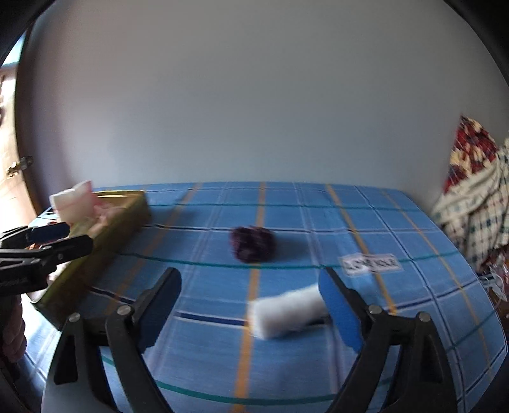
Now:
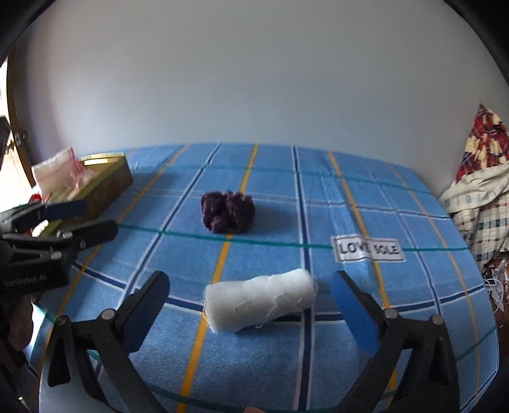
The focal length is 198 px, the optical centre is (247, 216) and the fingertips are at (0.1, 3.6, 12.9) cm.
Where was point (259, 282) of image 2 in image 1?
[293, 295]
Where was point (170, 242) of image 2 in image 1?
[206, 272]
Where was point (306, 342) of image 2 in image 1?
[334, 340]
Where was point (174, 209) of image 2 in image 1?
[202, 243]
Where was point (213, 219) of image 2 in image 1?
[243, 251]
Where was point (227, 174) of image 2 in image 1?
[243, 210]
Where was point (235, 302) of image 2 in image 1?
[278, 312]
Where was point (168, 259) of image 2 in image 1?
[207, 287]
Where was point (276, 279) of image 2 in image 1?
[305, 293]
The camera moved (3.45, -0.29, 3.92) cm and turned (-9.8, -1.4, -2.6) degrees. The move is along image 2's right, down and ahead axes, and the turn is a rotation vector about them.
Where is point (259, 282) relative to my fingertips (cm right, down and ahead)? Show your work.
Match in image 1: (293, 295)
Lens distortion: too large to triangulate
Estimated depth: about 13.1 cm
Right of the camera = (x - centre x) * depth / focal length = (259 - 247) * 13.1 / 198 = 0.8 cm
Down from the camera = (y - centre y) * depth / focal length = (282 - 216) * 13.1 / 198 = 4.4 cm
From the fingertips = (right, down, depth) - fingertips = (0.8, 4.4, 13.1) - (0.1, 3.6, 12.9) = (0.7, 0.8, 0.2) cm
Between the fingers? yes
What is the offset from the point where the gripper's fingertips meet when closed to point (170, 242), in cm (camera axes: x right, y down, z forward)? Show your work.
Match in image 1: (206, 272)
Lens distortion: small
With the camera's turn undone = (206, 272) rotated by (9.8, 1.4, 2.6) degrees = (211, 235)
Disparity in x = 211 - 170 = 41 px
Pixels from centre = 211 - 247 = -36 px
Depth = (focal length * move right - pixels from centre * move ahead) / disparity = (198 * 3.45 - (-36) * 3.92) / 41 = (683.1 - (-141.12)) / 41 = 824.22 / 41 = 20.1 cm
Right of the camera: about -8.4 cm
Down from the camera: about 2.8 cm
From the fingertips = (right, down, depth) - fingertips = (-8.4, 2.8, 20.1) - (0.1, 3.6, 12.9) = (-8.5, -0.8, 7.2) cm
Between the fingers? no
